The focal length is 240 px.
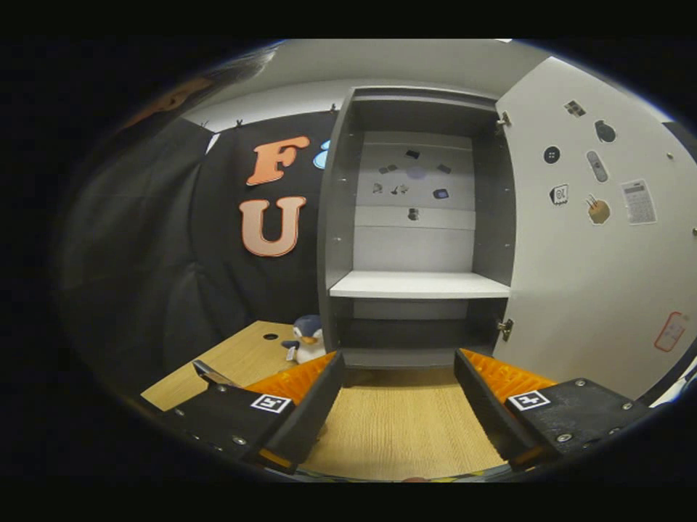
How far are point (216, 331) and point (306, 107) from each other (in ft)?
4.602

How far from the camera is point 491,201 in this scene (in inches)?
19.99

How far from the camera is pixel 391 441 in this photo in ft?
0.918

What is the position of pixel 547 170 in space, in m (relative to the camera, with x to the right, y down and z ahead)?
(0.306, -0.175, 0.238)

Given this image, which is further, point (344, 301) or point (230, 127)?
point (230, 127)

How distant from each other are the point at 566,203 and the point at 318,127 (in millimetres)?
1062

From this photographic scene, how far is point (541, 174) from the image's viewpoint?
25.9 cm

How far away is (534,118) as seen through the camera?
0.236 m

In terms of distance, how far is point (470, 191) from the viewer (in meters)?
0.670

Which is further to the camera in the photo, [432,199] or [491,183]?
[432,199]

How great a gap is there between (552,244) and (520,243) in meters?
0.108

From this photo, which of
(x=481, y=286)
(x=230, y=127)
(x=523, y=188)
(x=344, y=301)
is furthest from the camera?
(x=230, y=127)

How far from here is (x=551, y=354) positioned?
0.219 metres

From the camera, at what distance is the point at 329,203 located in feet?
1.335

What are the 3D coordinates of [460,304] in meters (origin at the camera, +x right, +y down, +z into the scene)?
(0.387, 0.176, 0.723)

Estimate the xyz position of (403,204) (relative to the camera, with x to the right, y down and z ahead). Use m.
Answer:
(0.168, -0.204, 0.697)

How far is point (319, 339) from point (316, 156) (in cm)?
83.0

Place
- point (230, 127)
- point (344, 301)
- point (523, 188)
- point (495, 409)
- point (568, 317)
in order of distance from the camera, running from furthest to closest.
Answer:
point (230, 127) → point (344, 301) → point (523, 188) → point (568, 317) → point (495, 409)

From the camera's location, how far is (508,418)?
5.0 centimetres

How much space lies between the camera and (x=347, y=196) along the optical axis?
56.3 centimetres

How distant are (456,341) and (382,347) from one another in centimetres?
21.1

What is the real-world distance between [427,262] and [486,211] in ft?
0.857

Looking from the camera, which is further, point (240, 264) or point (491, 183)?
point (240, 264)
